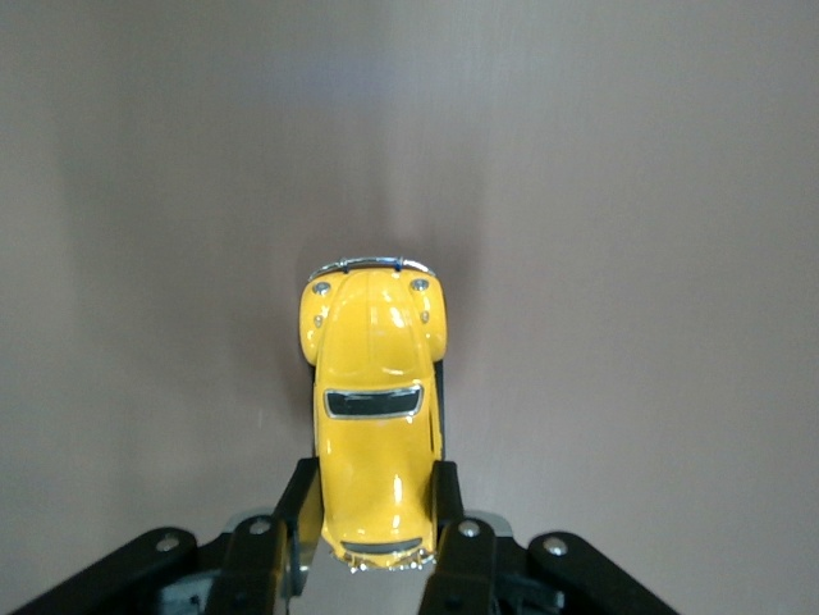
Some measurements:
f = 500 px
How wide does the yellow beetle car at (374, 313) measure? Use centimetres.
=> 3.9
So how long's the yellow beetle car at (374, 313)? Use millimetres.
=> 96
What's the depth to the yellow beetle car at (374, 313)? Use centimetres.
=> 14.4
